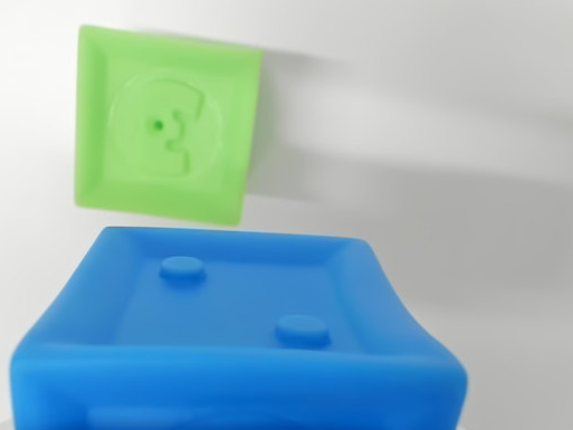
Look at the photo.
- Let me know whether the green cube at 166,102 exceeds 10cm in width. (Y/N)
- N
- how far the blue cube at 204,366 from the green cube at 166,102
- around 12.3cm
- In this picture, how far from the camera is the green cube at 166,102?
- around 17.6cm
